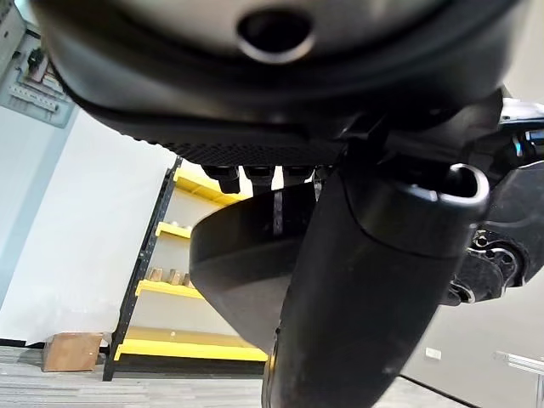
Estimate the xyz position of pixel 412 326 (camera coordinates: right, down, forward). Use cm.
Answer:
(3.6, 3.0, 7.1)

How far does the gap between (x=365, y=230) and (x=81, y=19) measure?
67mm

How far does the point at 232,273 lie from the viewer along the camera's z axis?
98 mm

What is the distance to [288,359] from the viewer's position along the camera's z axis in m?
0.08

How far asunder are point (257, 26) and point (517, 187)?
149mm

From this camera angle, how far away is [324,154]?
67mm

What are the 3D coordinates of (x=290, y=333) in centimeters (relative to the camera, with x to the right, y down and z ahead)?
(0.2, 3.6, 8.0)

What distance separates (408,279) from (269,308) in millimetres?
58

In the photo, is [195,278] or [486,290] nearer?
[195,278]

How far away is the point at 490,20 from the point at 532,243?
132 mm

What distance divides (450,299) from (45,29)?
0.670 feet

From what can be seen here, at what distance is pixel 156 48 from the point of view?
4.6 cm

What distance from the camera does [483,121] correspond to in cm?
5.5

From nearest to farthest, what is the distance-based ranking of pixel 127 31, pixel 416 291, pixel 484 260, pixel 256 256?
pixel 127 31 < pixel 416 291 < pixel 256 256 < pixel 484 260

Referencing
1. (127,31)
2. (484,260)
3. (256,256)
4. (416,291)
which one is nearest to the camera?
(127,31)

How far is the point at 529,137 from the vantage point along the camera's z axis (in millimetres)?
125

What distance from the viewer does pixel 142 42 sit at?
0.149 feet

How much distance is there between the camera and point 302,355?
0.08 meters

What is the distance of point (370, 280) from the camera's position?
65 mm

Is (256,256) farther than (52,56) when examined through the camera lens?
Yes

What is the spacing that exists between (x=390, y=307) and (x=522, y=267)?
0.11 metres

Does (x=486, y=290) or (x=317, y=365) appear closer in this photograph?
(x=317, y=365)

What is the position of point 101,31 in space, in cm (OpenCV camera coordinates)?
(-3.1, -3.2, 4.3)
